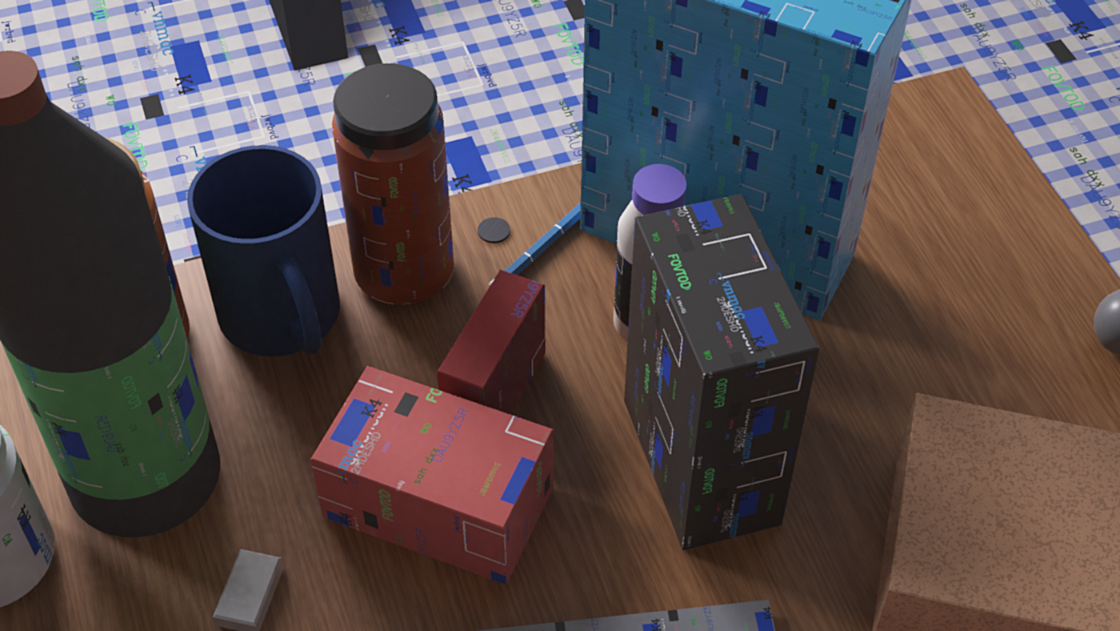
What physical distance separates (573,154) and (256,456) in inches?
56.43

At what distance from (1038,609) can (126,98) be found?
187.3 cm

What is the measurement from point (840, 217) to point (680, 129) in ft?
0.347

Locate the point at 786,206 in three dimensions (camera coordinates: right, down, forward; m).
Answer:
(0.133, -0.064, 0.950)

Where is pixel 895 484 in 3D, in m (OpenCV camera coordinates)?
(0.190, 0.096, 0.918)

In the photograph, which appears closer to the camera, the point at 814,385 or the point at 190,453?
the point at 190,453

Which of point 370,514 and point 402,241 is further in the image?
point 402,241

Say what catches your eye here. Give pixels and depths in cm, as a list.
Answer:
- box [715,369]: 78.1 cm
- block [248,591]: 87.7 cm

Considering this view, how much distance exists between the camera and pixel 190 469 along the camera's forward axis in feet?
2.937

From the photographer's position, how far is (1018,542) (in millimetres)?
838

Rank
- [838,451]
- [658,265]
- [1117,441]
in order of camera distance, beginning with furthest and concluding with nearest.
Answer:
1. [838,451]
2. [1117,441]
3. [658,265]

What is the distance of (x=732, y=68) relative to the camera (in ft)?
2.923

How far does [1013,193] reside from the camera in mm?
1080

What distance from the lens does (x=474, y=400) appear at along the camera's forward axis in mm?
908

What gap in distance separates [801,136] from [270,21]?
5.720 feet

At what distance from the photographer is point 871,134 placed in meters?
0.924

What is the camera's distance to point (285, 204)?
993 millimetres

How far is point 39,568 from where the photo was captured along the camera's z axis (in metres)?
0.883
